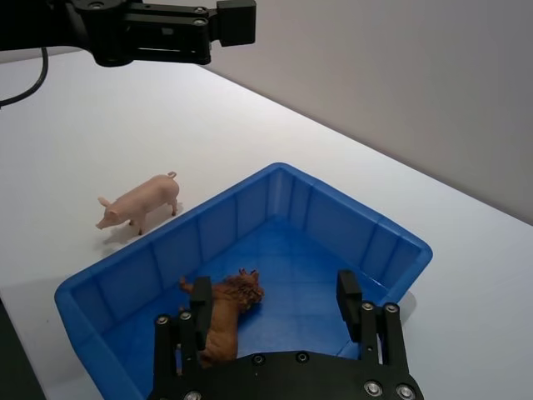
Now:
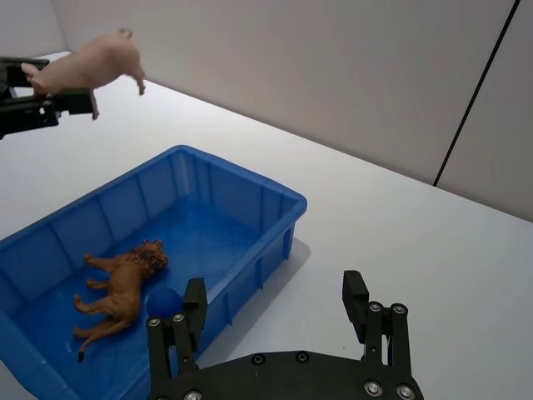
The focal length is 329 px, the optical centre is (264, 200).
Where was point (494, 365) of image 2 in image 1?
out of view
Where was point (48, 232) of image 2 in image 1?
[148, 253]
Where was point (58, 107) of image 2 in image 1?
moved
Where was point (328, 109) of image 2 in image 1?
[433, 132]
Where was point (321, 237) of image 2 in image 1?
[428, 286]
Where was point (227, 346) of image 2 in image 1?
out of view
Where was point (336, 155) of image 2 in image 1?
[435, 184]
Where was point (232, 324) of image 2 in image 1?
hidden
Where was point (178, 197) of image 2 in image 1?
[267, 215]
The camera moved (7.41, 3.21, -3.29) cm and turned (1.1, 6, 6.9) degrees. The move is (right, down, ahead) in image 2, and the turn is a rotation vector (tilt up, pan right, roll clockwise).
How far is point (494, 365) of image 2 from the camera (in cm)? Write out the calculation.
In image 1: out of view, so can't triangulate
Depth by eye ≈ 27.1 cm
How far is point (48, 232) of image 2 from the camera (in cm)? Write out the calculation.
In image 1: (148, 253)
Lens distortion: small
With the camera's turn undone = (148, 253) rotated by (-1.1, -6, -6.9) degrees = (115, 278)
Parallax in x = 115 - 48 = 67 px
Pixels from centre = 115 - 264 = -149 px
Depth = (focal length · move right - pixels from centre · move ahead) / parallax = (329 · 7.41 - (-149) · (-3.29)) / 67 = (2437.89 - 490.21) / 67 = 1947.68 / 67 = 29.1 cm
